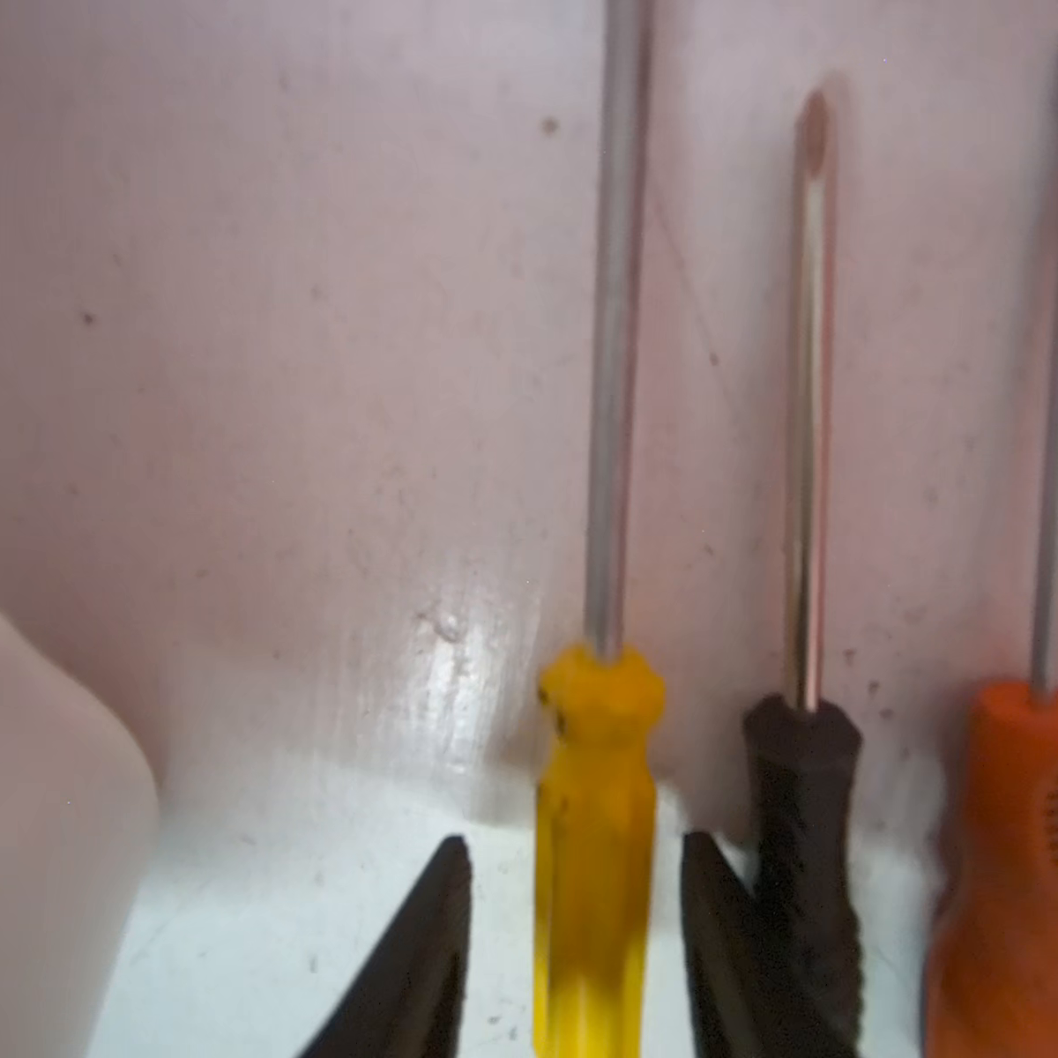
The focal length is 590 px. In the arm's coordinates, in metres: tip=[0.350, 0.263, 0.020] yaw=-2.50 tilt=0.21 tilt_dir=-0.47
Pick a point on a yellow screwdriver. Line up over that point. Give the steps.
Yellow screwdriver: pixel (593, 787)
Spot straight below the gripper: (592, 866)
Offset right in the picture: about 0.001 m
Offset up in the picture: about 0.020 m
Picture right, in the arm's axes = (cos(yaw), sin(yaw)) = (cos(-2.50), sin(-2.50)) = (-0.801, -0.598)
Picture up, in the arm's axes = (-sin(yaw), cos(yaw)) = (0.598, -0.801)
Move = offset right * picture right + offset up * picture up = 0.001 * (-0.801, -0.598) + 0.020 * (0.598, -0.801) = (0.011, -0.017) m
Goal = tip + move = (0.350, 0.263) + (0.011, -0.017) = (0.361, 0.246) m
Length of the move = sqrt(0.011^2 + (-0.017)^2) = 0.02025 m
Lined up before moving (within 0.02 m)? 0.02025 >= 0.02, so no
